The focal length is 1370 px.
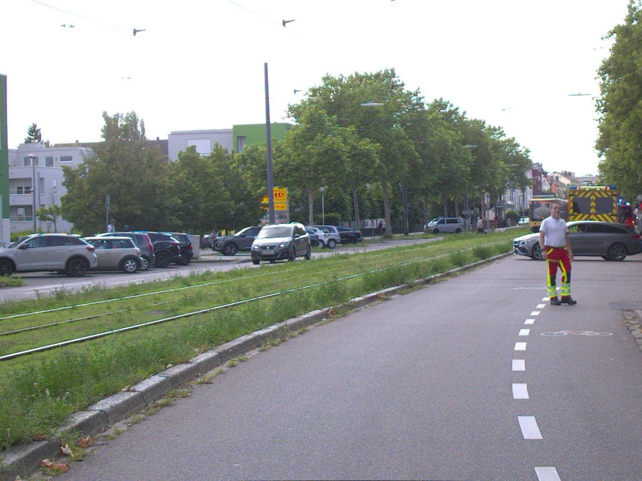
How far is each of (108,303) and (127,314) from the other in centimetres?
365

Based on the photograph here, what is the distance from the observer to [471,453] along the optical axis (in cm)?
871

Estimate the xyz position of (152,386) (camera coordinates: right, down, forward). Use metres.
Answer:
(-1.40, 1.21, 11.47)

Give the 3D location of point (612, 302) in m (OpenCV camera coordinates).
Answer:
(5.08, 1.08, 23.86)

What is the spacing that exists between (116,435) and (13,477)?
2315 millimetres

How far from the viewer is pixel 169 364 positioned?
12909mm

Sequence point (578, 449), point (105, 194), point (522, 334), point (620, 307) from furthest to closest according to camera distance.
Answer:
point (105, 194) > point (620, 307) > point (522, 334) > point (578, 449)

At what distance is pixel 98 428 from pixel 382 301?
14.9 meters

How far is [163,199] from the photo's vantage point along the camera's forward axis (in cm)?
7594

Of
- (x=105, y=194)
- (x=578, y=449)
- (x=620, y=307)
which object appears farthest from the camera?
(x=105, y=194)

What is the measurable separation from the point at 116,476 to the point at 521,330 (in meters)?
10.5

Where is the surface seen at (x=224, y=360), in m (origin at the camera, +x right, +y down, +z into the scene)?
(-0.96, 1.20, 13.78)

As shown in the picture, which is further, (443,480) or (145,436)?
(145,436)

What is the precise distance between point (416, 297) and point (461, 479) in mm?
17754

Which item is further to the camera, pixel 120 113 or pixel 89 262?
pixel 120 113

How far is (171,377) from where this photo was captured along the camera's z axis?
1207 centimetres

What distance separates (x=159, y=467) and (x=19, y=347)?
9.18m

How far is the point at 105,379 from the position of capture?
12.4 metres

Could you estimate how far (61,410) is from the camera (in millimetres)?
9110

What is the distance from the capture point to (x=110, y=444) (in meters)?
9.22

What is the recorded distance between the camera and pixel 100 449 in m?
9.06

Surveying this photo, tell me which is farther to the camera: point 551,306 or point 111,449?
point 551,306

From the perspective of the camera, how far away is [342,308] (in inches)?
811
